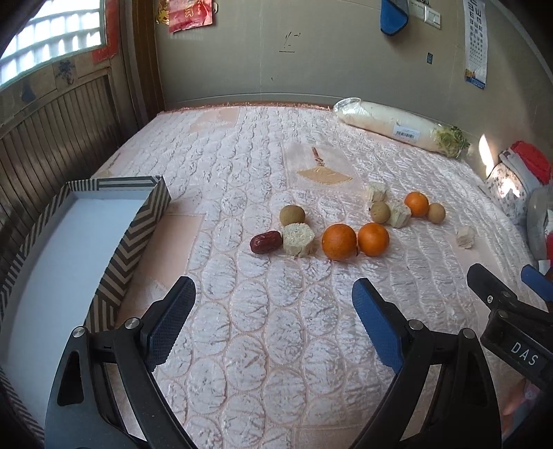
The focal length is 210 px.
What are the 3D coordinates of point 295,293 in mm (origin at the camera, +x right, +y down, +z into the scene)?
(18, 55, 166)

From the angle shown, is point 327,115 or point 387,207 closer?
point 387,207

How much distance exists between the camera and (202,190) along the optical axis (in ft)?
0.83

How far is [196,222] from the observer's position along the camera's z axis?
0.21 metres

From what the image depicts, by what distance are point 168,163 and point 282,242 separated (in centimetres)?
23.9

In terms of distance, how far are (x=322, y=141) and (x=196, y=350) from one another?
363 millimetres

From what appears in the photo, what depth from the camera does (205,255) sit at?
18.8 cm

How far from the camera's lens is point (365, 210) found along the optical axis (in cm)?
23.4

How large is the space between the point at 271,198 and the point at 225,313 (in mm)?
139

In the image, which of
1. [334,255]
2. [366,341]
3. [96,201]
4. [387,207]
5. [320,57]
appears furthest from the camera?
[320,57]

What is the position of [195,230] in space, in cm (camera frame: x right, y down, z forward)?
(-8.0, 0.5, 20.8)

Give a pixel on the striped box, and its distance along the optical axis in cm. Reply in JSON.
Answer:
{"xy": [145, 221], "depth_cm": 18.7}

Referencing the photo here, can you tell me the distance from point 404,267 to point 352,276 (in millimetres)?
61

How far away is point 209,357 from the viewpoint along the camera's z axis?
128 millimetres

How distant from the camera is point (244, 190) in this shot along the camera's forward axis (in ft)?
0.83

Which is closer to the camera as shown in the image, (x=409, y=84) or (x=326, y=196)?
(x=326, y=196)

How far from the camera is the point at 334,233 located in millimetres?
175

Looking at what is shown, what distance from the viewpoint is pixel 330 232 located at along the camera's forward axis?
17.7 cm
